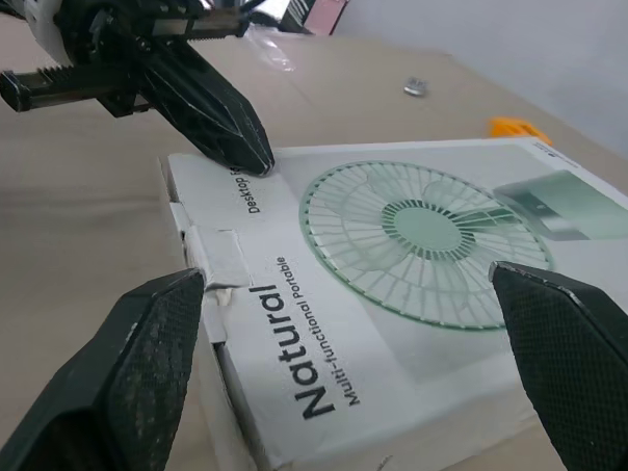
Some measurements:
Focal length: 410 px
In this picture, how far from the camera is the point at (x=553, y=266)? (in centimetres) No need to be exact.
approximately 17 centimetres
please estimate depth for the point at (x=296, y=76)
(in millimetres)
approximately 502 millimetres
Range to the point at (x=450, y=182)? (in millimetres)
approximately 206 millimetres
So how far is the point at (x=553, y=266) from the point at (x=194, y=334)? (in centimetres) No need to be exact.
approximately 15 centimetres
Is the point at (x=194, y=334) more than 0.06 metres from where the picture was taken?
yes
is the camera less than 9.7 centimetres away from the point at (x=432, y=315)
no
